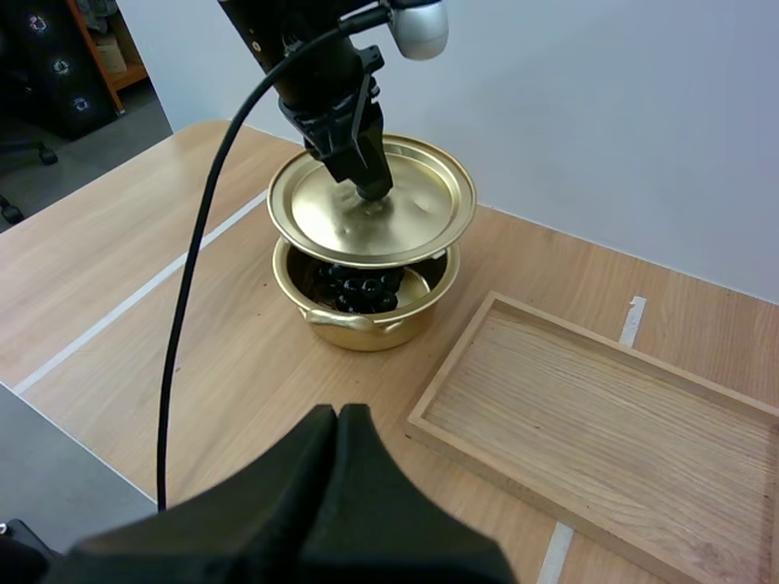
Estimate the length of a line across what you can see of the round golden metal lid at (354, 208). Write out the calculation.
Real size ~ 16.4 cm
Opposite edges: (277, 225), (471, 183)
Size in the image = sqrt((471 - 277)**2 + (225 - 183)**2) = 198 px
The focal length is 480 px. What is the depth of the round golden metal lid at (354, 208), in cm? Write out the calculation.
Depth = focal length * real size / size in the image = 480 * 16.4 / 198 = 39.8 cm
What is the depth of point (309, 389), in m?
0.41
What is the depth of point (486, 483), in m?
0.35
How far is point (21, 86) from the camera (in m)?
2.15
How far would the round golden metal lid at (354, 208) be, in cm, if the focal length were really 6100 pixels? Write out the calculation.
Depth = focal length * real size / size in the image = 6100 * 16.4 / 198 = 505.3 cm
